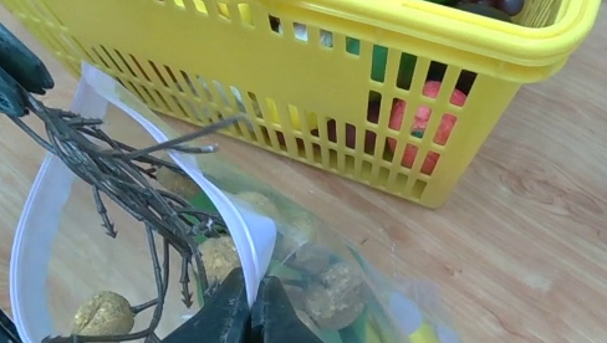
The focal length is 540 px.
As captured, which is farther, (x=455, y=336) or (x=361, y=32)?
(x=455, y=336)

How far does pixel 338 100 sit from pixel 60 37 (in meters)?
0.255

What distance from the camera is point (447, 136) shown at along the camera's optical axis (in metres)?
0.337

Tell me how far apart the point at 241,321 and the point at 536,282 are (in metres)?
0.372

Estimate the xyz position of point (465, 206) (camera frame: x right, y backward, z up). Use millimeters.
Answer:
(135, -452, -30)

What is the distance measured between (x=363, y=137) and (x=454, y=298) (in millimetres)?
149

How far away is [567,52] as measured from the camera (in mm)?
227

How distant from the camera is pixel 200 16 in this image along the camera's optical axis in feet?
1.064

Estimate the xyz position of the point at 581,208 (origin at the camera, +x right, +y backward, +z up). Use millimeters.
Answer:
(226, -444, -31)

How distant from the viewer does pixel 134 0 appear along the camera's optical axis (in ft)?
1.107

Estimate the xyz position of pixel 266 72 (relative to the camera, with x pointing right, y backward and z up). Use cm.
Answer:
(-2.4, -35.5, 6.4)

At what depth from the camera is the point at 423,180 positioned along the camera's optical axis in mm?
399

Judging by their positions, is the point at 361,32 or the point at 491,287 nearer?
the point at 361,32

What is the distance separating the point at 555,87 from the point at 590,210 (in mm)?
123

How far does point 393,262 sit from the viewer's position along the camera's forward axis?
43.3 cm

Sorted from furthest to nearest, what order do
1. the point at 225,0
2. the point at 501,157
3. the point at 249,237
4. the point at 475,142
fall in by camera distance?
the point at 501,157 → the point at 475,142 → the point at 225,0 → the point at 249,237

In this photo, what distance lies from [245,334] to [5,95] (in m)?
0.119

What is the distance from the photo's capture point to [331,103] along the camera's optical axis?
0.356 metres

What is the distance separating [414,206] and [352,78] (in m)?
0.173

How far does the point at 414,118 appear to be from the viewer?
1.080 feet

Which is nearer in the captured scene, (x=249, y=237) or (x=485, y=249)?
(x=249, y=237)

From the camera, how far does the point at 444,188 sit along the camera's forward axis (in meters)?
0.401

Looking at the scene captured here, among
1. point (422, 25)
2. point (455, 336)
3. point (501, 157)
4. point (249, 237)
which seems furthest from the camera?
point (501, 157)
